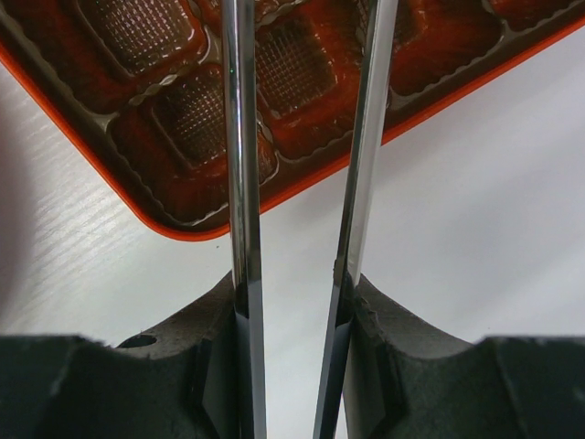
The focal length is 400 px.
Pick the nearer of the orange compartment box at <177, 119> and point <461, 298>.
The orange compartment box at <177, 119>

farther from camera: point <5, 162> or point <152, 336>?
Point <5, 162>

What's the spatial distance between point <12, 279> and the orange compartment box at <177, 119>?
11.2 centimetres

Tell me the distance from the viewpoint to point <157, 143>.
16.0 centimetres

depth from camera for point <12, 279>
18.7 centimetres

